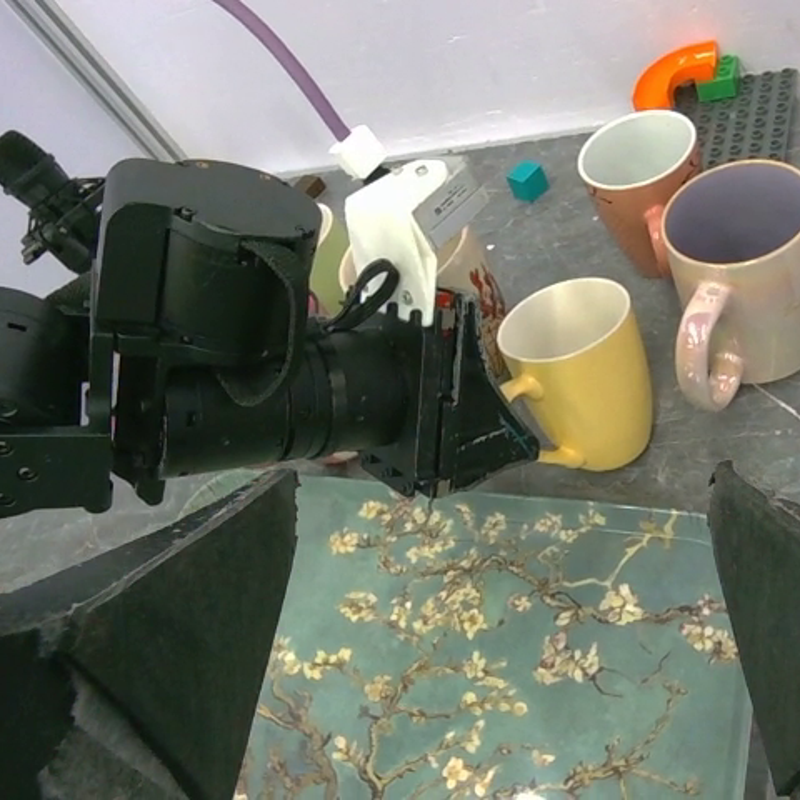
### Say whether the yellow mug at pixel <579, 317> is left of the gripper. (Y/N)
N.

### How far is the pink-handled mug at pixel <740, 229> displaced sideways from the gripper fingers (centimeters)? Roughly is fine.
14 centimeters right.

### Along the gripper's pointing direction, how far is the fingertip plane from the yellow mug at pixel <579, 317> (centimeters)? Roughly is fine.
23 centimeters.

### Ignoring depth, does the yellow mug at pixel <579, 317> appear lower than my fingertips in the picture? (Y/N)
N.

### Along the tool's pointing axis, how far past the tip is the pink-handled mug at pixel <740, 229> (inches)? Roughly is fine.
11 inches.

